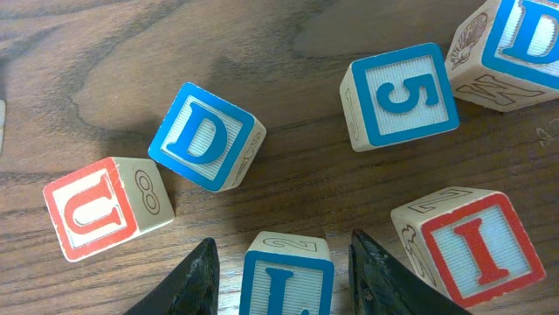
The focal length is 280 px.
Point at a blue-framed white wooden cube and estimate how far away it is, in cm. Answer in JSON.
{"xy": [208, 139], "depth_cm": 9.7}
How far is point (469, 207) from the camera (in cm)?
8.9
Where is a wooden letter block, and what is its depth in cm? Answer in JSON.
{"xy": [107, 200], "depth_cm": 10.0}
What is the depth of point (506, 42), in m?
0.091
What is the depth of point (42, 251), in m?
0.133
